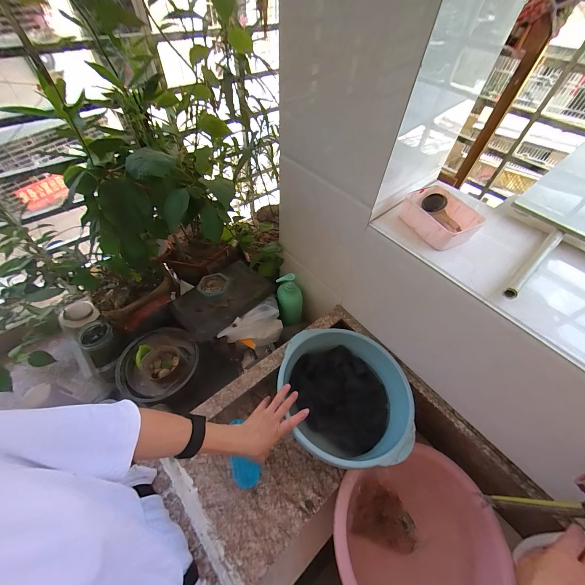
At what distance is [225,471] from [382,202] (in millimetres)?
633

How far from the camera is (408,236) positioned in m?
0.498

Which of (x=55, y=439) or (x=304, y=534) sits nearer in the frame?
(x=55, y=439)

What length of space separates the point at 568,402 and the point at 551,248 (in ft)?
1.069

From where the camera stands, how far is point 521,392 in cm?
59.1

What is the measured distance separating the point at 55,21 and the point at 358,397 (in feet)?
3.359

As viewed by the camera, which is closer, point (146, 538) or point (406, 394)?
point (146, 538)

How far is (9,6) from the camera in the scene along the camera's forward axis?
495 millimetres

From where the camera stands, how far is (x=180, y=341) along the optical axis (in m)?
0.857

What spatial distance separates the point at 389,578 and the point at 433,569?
0.090m

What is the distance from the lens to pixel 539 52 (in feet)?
2.148

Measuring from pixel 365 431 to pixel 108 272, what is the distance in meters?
0.757

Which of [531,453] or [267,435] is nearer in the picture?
[267,435]

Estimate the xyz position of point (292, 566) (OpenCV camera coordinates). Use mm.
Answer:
(0, 582, 560)

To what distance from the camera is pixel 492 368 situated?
62.6 centimetres

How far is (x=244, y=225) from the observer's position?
0.863 meters

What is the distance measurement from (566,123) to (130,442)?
1.181 m

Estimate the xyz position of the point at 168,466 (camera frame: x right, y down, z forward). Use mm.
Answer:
(-248, 349, 526)

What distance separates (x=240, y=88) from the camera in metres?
0.812

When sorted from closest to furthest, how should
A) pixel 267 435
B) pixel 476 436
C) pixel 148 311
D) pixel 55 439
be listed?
1. pixel 55 439
2. pixel 267 435
3. pixel 476 436
4. pixel 148 311

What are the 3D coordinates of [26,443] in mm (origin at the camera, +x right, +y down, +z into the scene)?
(-242, 137, 239)

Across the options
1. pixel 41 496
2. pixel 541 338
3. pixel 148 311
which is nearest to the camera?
pixel 41 496

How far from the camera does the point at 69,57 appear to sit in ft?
1.892
